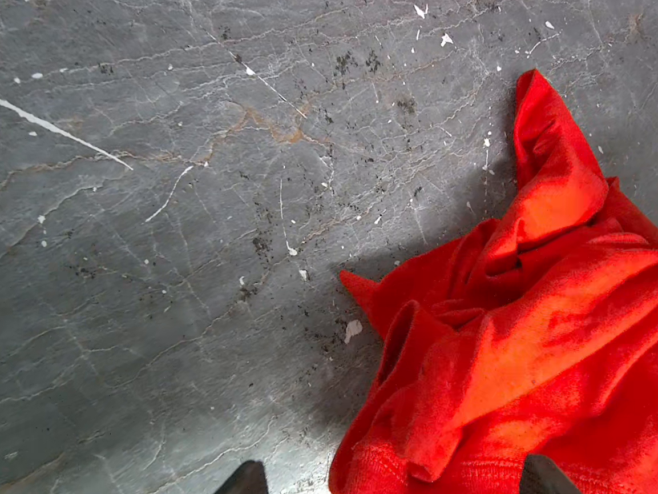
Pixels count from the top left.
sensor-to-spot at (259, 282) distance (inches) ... 7.9
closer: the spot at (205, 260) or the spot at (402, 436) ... spot at (402, 436)
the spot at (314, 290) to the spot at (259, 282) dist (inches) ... 1.1
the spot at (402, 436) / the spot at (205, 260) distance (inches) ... 4.7
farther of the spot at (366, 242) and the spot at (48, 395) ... spot at (366, 242)
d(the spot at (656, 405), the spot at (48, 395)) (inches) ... 9.9
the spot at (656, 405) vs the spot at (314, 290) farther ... spot at (314, 290)
